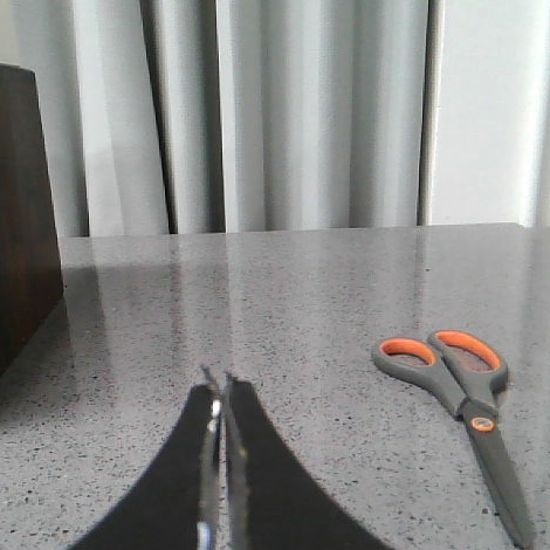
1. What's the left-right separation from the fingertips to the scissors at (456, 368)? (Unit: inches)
Close to 5.8 in to the right.
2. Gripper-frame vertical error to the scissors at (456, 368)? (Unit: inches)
It's 4.4 in down in the gripper's frame.
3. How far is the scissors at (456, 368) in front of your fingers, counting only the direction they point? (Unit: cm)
Around 21.0 cm to go.
